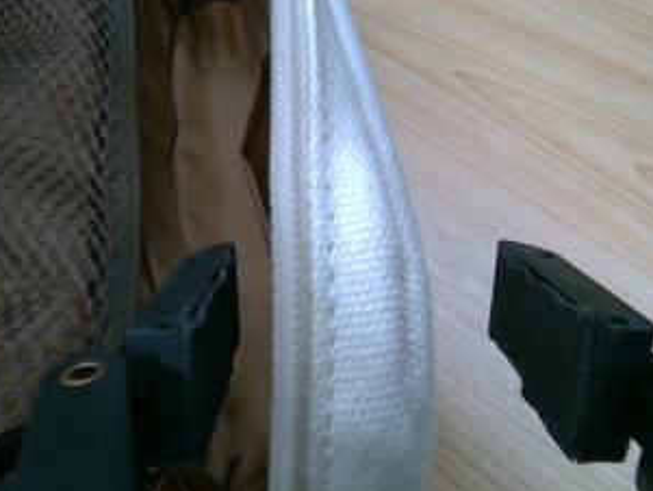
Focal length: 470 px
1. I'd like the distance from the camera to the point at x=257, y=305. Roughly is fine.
The point at x=257, y=305 sits about 15 centimeters away.
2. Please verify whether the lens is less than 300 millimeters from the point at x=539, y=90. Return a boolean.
true
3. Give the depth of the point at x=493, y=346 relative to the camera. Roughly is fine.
Its depth is about 14 centimeters.
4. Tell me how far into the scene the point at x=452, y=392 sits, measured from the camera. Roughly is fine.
The point at x=452, y=392 sits about 14 centimeters away.
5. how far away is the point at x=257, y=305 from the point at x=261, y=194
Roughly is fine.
Just about 4 centimeters.
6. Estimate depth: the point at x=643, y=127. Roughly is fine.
Roughly 17 centimeters from the viewpoint.
